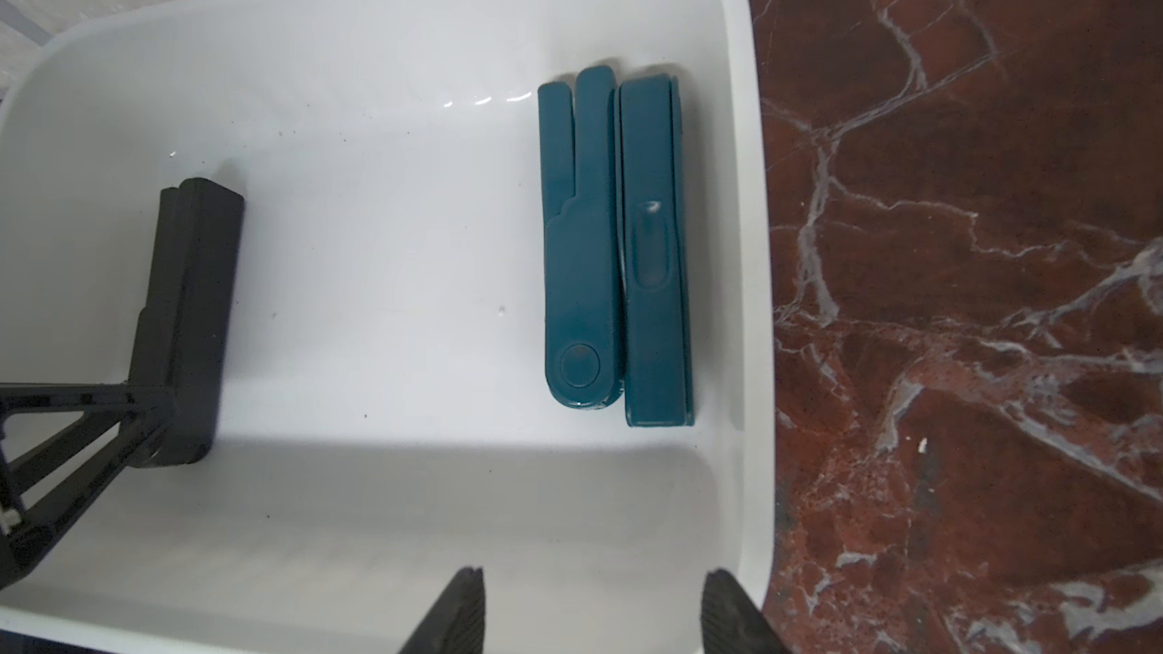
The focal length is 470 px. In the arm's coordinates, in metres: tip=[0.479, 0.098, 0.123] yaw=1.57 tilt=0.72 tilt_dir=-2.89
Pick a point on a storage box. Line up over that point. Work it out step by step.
Storage box: at (750, 208)
Where the gripper would land: (645, 514)
Gap right in the image ≈ 0.041 m
Gap up in the image ≈ 0.091 m
Image right, in the arm's axes = (cos(yaw), sin(yaw)) = (cos(1.57), sin(1.57)) = (0.001, 1.000)
Image up, in the arm's axes = (-sin(yaw), cos(yaw)) = (-1.000, 0.001)
Move = gap right × image right + gap up × image up = 0.041 × (0.001, 1.000) + 0.091 × (-1.000, 0.001) = (-0.091, 0.041) m
Target = tip + move = (0.479, 0.098) + (-0.091, 0.041) = (0.388, 0.139) m
Length of the move = √((-0.091)² + 0.041²) = 0.100 m
Lined up to begin with (within 0.02 m)? 0.100 ≥ 0.02, so no
